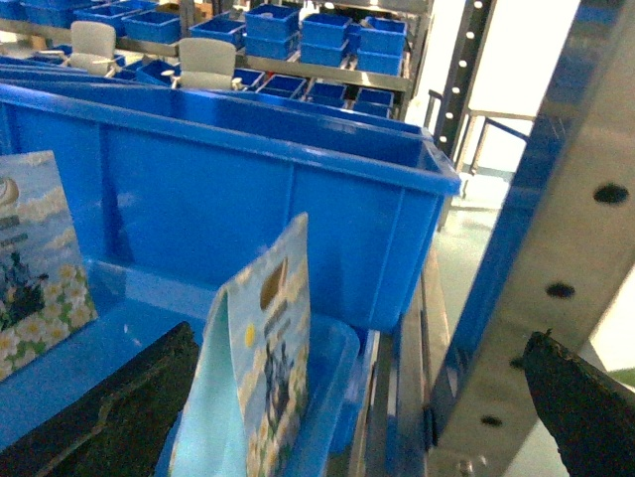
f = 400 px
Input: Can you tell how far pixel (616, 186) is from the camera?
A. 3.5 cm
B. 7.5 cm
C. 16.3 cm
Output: C
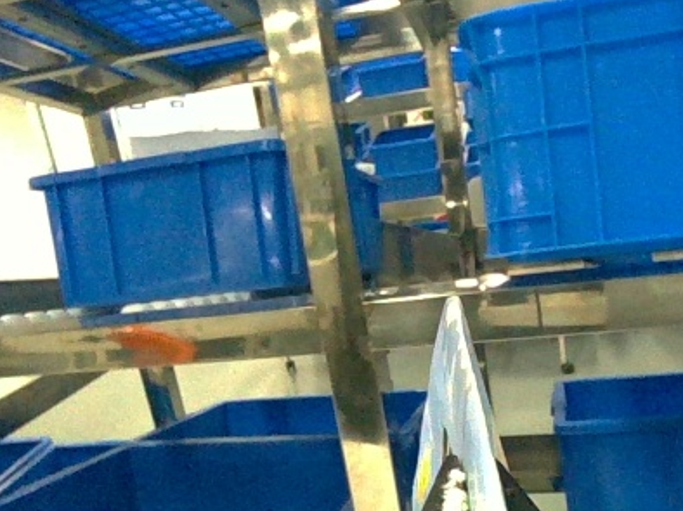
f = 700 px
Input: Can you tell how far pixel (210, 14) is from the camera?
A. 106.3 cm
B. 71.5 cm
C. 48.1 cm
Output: A
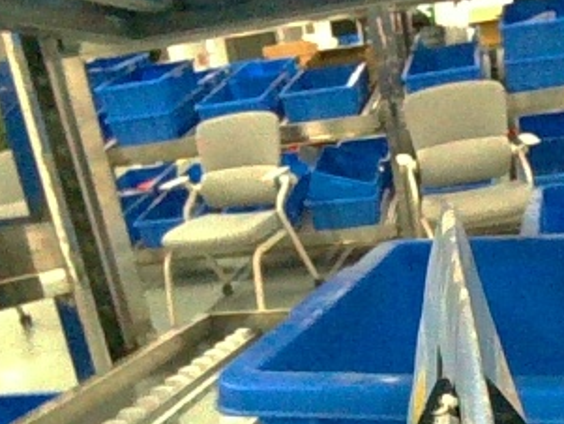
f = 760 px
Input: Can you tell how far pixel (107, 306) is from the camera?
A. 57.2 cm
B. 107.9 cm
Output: B
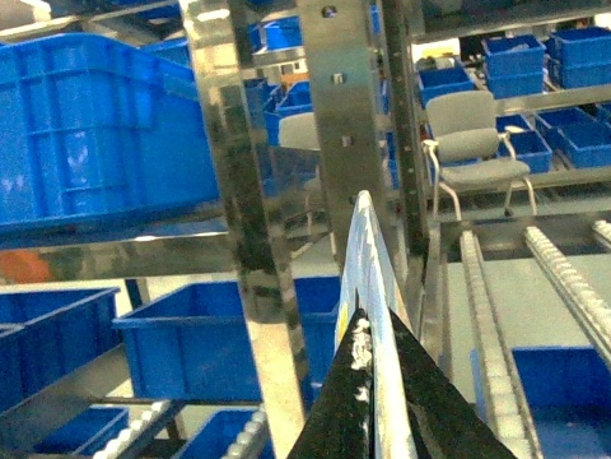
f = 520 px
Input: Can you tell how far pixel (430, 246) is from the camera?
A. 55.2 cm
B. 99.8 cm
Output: B
